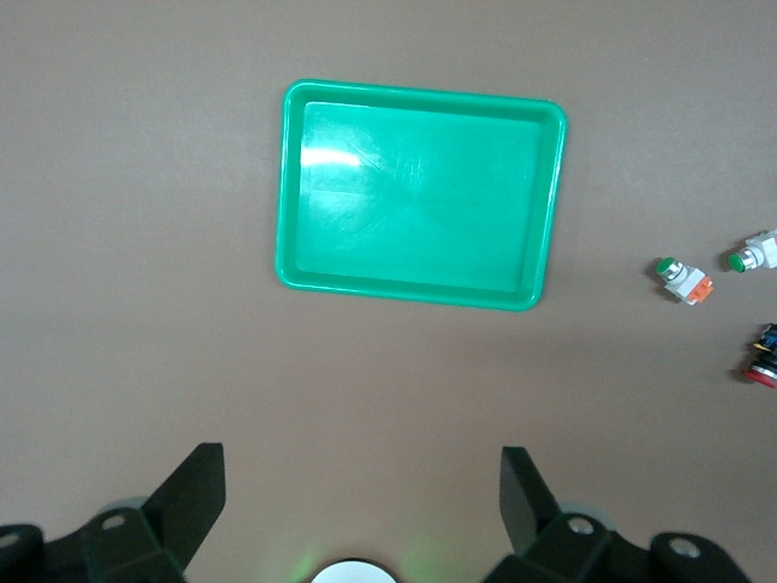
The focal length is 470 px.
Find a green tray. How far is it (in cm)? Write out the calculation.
Location: (419, 193)
Edges: (280, 182), (553, 207)
Size in pixels = sqrt((553 - 280)^2 + (207 - 182)^2) = 274 px
Actual size: about 33.6 cm
Depth = focal length * actual size / size in pixels = 470 * 33.6 / 274 = 57.6 cm
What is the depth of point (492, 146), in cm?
58.1
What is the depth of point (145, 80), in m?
0.578
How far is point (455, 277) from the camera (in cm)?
61.4
